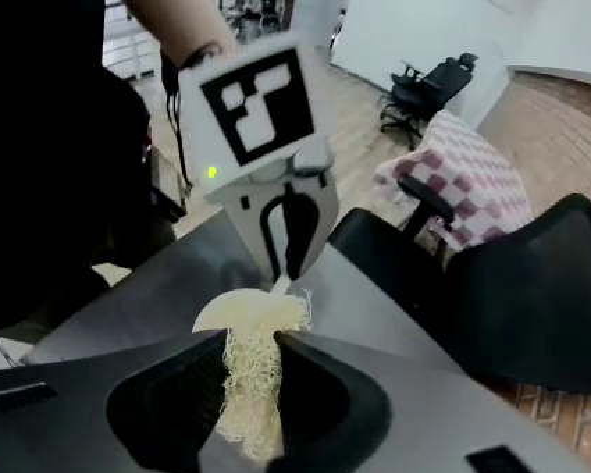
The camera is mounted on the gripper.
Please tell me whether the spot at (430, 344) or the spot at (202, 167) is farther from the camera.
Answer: the spot at (430, 344)
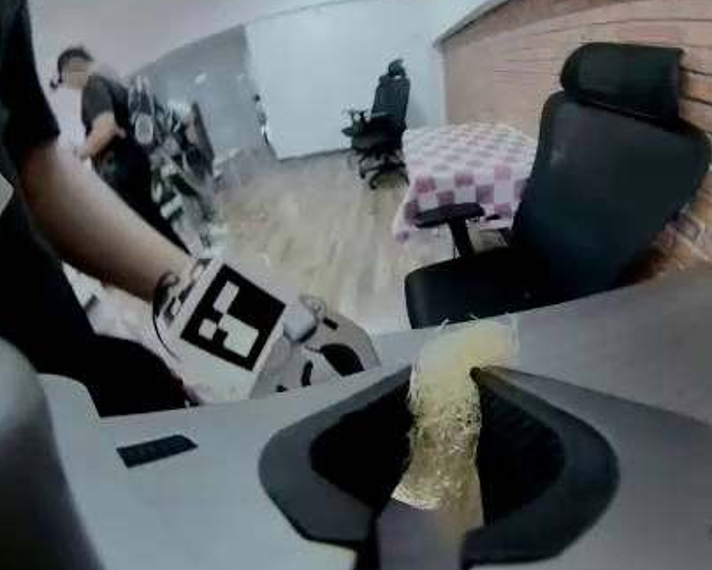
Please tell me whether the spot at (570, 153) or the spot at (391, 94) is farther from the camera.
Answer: the spot at (391, 94)
